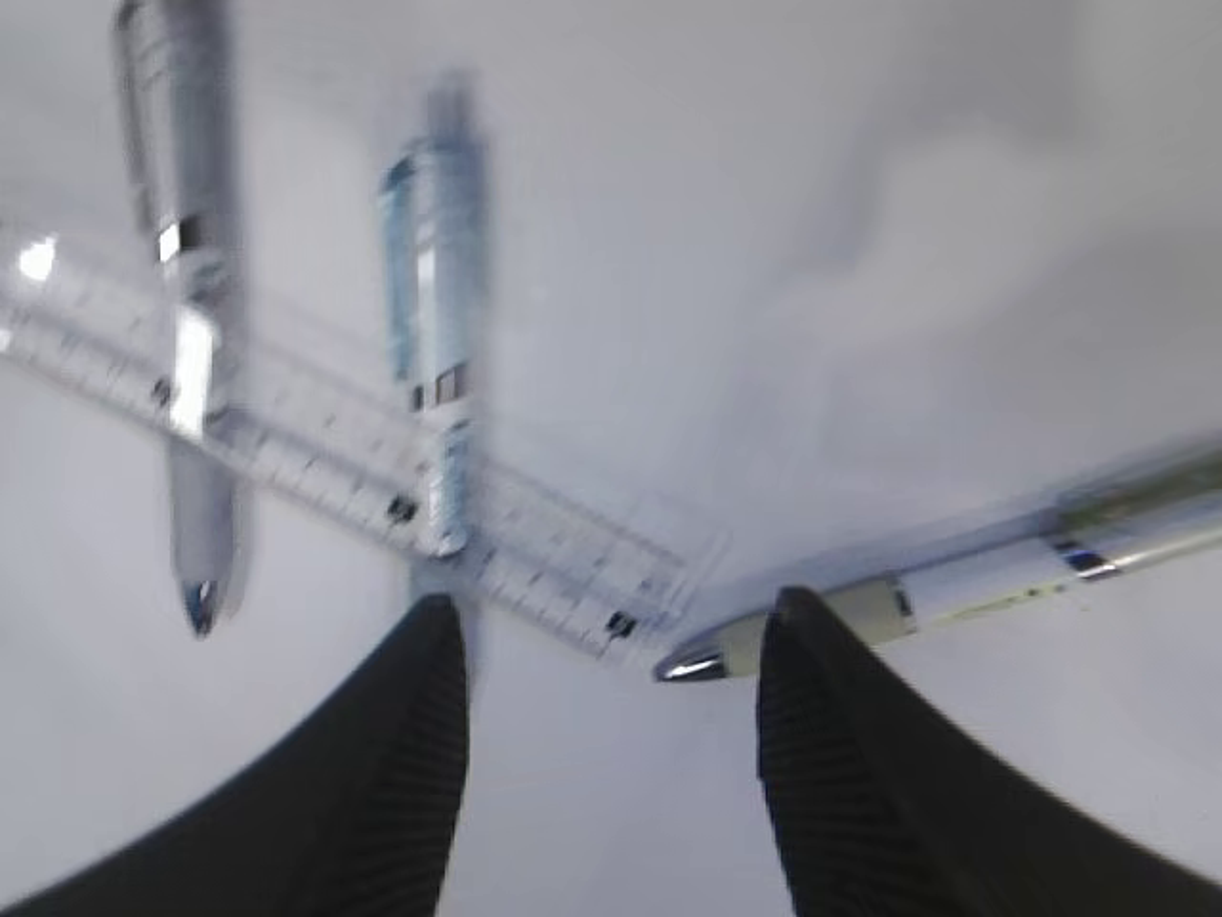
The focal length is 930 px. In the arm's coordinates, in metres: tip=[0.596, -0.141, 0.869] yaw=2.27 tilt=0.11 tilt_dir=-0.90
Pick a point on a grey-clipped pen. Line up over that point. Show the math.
Grey-clipped pen: pixel (172, 62)
Where the gripper would land: (637, 399)
Gap right in the picture ≈ -0.083 m
Gap up in the picture ≈ 0.062 m
Picture right, in the arm's axes = (cos(yaw), sin(yaw)) = (cos(2.27), sin(2.27)) = (-0.644, 0.765)
Picture up, in the arm's axes = (-sin(yaw), cos(yaw)) = (-0.765, -0.644)
Move = gap right × picture right + gap up × picture up = -0.083 × (-0.644, 0.765) + 0.062 × (-0.765, -0.644) = (0.006, -0.103) m
New position = tip + move = (0.596, -0.141) + (0.006, -0.103) = (0.602, -0.244) m
Length of the move = √(0.006² + (-0.103)²) = 0.103 m
Lined up to begin with (within 0.02 m)? 0.103 ≥ 0.02, so no
